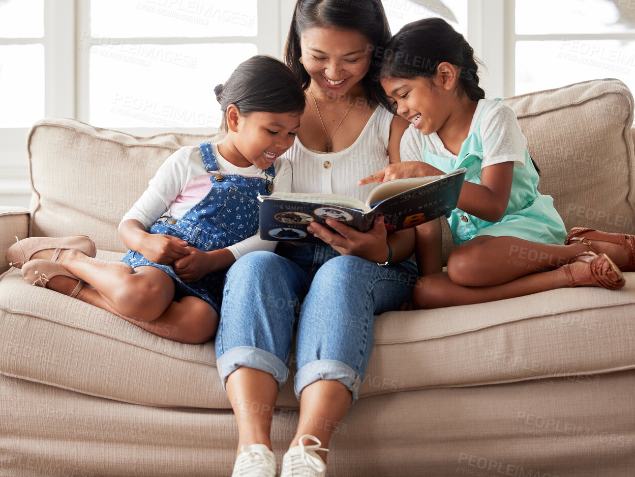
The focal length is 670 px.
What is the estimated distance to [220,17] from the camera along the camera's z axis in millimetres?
2780

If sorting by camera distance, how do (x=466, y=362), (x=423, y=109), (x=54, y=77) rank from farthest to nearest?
(x=54, y=77) → (x=423, y=109) → (x=466, y=362)

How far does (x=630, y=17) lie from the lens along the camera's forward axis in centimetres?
275

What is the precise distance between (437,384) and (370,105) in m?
0.78

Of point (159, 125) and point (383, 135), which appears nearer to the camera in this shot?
point (383, 135)

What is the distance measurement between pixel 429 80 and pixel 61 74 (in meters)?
1.77

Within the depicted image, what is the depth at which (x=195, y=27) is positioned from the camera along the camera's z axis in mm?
2788

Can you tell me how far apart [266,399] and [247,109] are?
2.31 ft

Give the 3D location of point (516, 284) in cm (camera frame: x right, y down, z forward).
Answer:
(43, 10, 144)

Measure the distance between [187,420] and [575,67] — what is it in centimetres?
224

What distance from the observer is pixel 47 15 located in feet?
8.99

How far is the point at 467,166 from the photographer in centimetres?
158

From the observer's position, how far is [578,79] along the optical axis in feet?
9.14

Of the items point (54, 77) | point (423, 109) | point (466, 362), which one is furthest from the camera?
point (54, 77)

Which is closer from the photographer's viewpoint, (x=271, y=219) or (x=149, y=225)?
(x=271, y=219)

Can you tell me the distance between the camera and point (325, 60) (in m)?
1.66

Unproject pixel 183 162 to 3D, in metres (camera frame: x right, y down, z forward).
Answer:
(-0.33, -0.19, 1.63)

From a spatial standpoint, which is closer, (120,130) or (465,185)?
(465,185)

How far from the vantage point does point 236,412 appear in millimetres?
1239

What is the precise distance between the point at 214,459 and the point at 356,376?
36 centimetres

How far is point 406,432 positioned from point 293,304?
1.10ft

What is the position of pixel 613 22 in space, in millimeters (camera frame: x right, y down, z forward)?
(1222, -890, 2761)

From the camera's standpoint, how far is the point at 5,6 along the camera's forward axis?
9.22 feet
